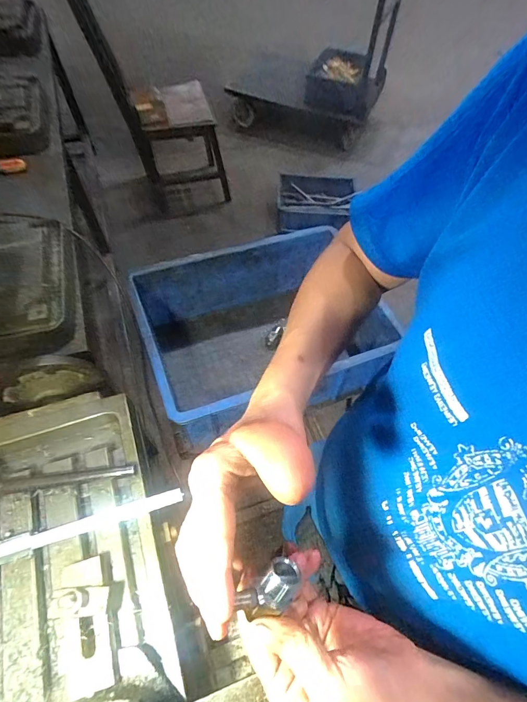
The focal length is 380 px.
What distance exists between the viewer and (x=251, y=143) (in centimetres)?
238.1

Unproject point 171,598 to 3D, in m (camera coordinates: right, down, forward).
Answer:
(-0.106, 0.290, 0.416)

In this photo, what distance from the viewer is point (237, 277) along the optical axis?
76.8 centimetres

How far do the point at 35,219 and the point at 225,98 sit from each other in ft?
4.881

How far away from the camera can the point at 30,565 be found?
0.407m

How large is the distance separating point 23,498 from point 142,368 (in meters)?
1.096

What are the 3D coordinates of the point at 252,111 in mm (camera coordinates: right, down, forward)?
(-38, -1286, 2344)

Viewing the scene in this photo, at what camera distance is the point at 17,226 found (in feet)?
3.324

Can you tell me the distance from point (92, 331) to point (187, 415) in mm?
1262

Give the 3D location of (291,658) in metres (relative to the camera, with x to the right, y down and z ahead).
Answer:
(0.016, 0.174, 0.191)

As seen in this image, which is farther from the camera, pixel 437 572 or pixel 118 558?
pixel 118 558

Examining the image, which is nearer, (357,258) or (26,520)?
(357,258)

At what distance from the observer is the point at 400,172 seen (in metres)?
0.305

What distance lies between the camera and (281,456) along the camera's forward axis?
0.222m

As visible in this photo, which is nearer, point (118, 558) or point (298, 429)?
point (298, 429)

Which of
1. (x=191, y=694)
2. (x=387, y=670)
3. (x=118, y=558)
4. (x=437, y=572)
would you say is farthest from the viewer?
(x=118, y=558)

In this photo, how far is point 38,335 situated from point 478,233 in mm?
880

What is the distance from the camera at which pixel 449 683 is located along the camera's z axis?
0.197 meters

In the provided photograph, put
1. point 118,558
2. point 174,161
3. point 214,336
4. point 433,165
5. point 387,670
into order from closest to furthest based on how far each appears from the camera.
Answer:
point 387,670, point 433,165, point 118,558, point 214,336, point 174,161

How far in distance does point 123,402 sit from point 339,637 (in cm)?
40.8

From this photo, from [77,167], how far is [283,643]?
7.030 feet

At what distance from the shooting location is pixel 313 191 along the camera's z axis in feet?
6.774

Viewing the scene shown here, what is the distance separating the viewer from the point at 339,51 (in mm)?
2317
